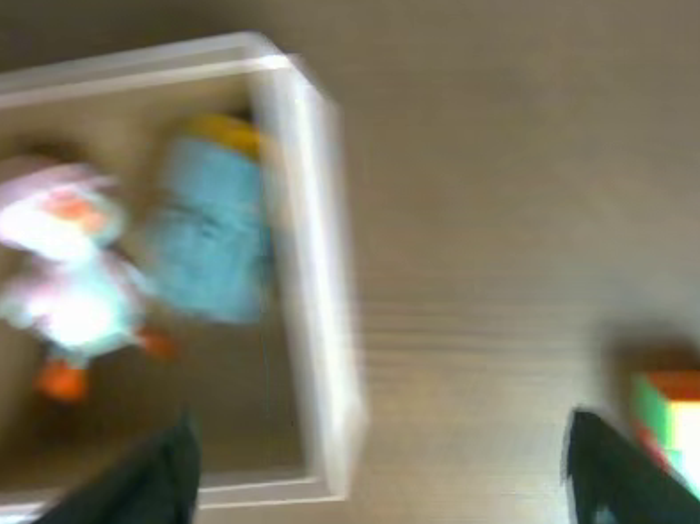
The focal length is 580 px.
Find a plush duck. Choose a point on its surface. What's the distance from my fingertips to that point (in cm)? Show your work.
Where the fingertips would meet: pixel (366, 444), depth ≈ 9.5 cm
Plush duck: pixel (47, 214), depth ≈ 30.1 cm
Forward = object depth - fingertip depth = 30.1 - 9.5 = 20.6 cm
Right of the fingertips ≈ -16.8 cm
Down from the fingertips ≈ -4.4 cm
Straight-line distance = √(forward² + right² + down²) = √(20.6² + (-16.8)² + (-4.4)²) = 26.9 cm
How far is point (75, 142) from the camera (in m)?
0.340
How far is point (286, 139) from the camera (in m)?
0.241
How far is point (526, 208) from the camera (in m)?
0.324
